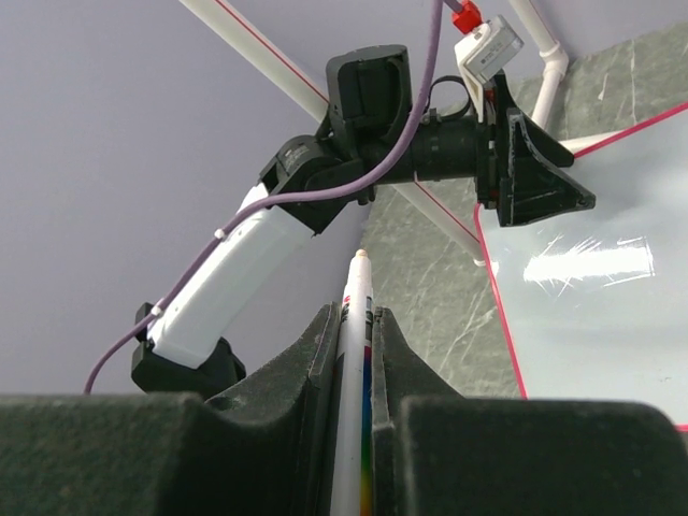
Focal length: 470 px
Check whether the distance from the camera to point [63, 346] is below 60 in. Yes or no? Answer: Yes
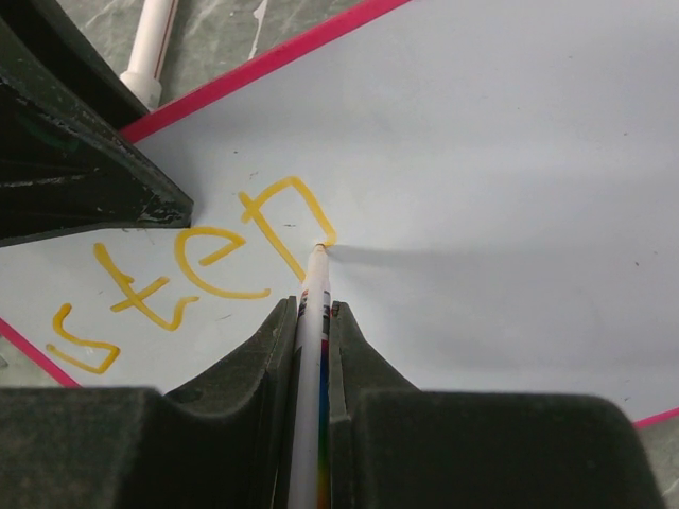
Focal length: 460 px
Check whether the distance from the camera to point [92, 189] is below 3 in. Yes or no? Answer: No
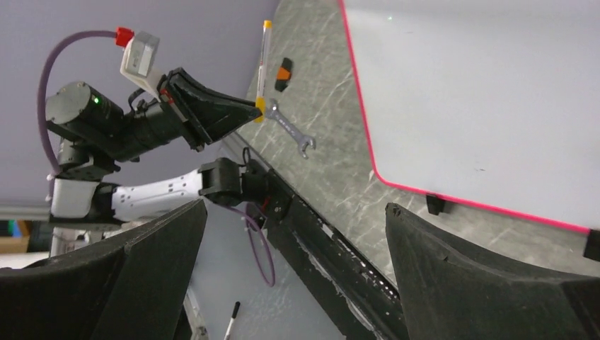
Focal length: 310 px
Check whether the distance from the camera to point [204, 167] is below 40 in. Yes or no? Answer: Yes
